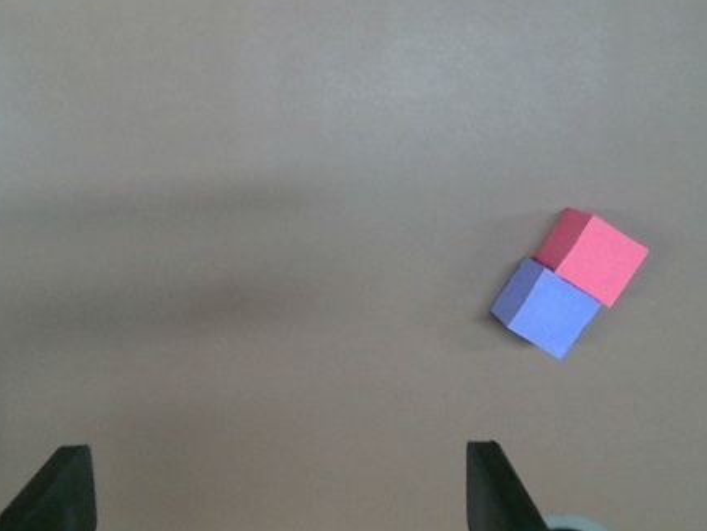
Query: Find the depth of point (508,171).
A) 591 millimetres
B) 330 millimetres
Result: A)
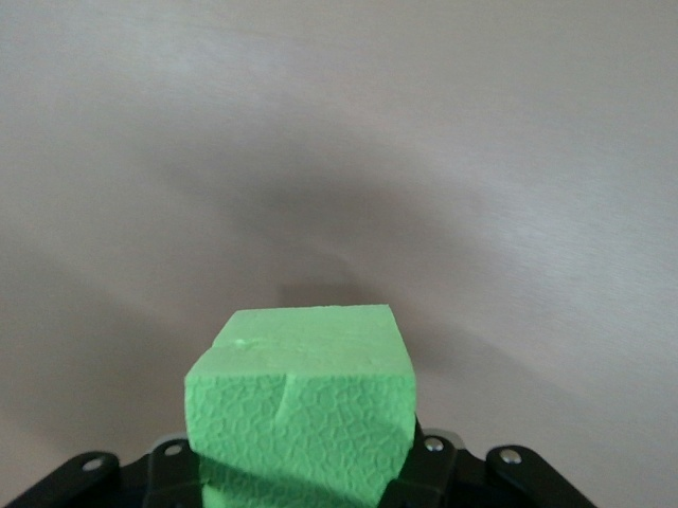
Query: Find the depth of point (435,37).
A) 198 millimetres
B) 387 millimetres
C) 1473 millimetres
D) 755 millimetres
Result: A)
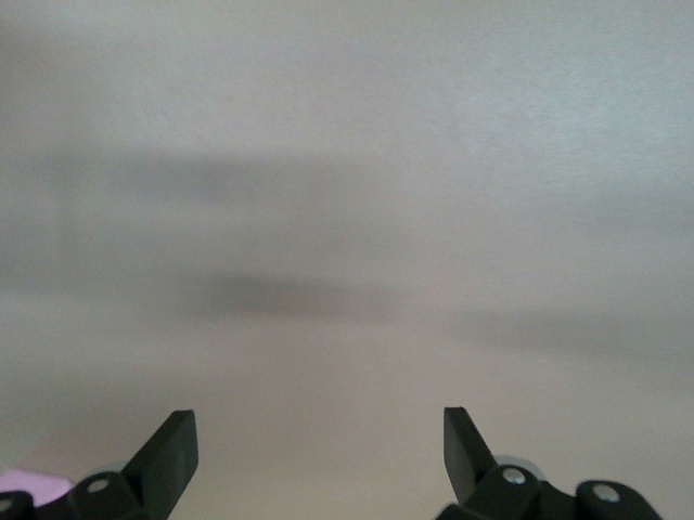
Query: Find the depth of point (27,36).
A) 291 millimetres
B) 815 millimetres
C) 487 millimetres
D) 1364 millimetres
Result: A)
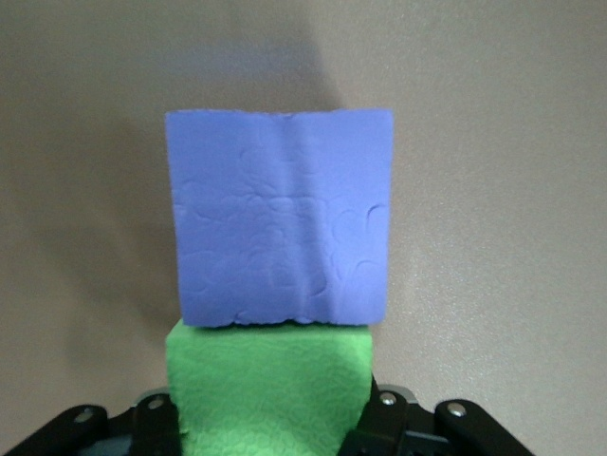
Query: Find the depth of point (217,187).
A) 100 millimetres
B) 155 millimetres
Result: A)
